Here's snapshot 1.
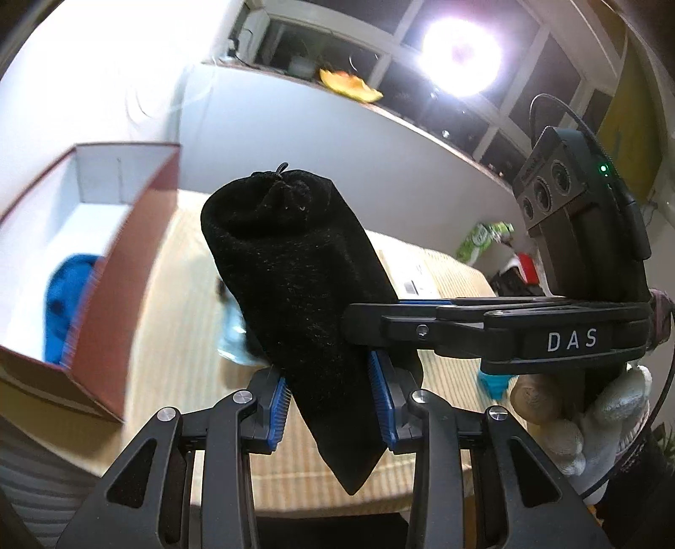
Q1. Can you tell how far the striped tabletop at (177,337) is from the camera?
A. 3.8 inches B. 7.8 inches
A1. B

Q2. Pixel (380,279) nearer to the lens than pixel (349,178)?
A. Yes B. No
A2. A

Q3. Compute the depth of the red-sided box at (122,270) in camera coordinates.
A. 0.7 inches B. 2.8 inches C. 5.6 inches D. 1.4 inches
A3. C

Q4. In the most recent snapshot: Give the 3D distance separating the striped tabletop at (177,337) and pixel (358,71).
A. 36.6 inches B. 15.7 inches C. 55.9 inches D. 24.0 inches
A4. C

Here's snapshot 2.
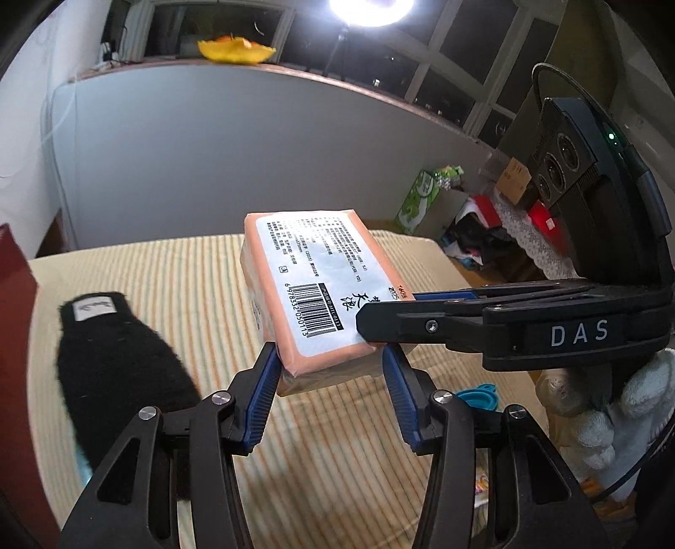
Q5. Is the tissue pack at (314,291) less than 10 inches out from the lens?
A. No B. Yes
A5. B

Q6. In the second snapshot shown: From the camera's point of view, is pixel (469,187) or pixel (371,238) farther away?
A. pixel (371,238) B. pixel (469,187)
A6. B

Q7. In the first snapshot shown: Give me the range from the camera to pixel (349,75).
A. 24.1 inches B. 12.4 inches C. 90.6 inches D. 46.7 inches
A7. A

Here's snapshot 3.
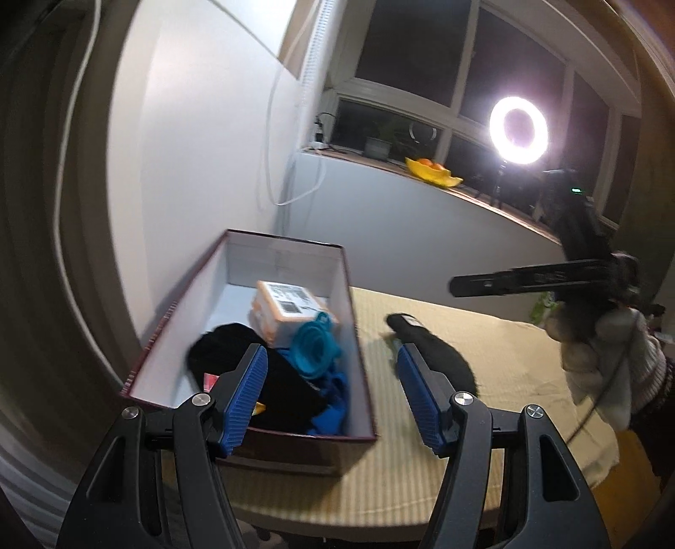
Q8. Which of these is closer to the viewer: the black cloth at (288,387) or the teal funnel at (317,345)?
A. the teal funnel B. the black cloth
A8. B

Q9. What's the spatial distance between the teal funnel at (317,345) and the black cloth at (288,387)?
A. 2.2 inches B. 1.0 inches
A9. A

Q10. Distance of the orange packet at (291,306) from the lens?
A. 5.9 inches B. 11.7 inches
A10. B

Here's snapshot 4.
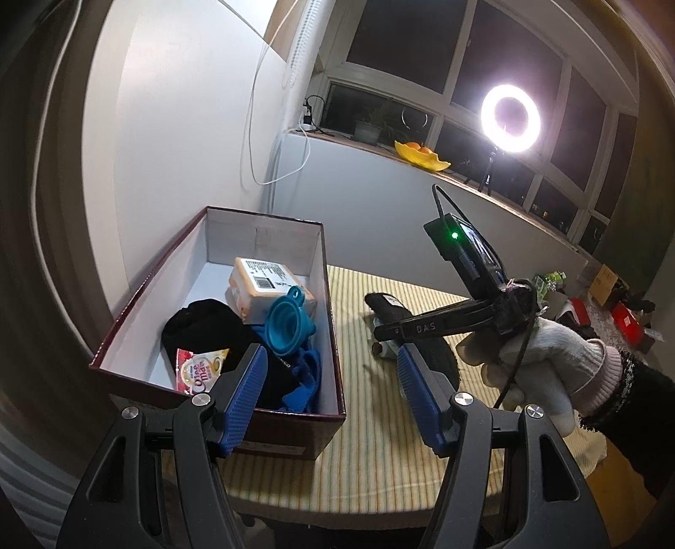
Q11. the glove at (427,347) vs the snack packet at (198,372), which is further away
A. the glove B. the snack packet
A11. A

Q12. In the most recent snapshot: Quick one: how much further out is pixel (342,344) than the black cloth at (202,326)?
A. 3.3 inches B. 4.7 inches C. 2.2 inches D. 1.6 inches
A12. A

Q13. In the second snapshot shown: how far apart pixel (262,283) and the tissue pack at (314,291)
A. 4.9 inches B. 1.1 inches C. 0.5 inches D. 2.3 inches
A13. B

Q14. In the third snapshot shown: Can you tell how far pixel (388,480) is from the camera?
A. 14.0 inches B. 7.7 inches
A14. B

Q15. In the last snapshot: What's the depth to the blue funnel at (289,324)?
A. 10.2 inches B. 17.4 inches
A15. A

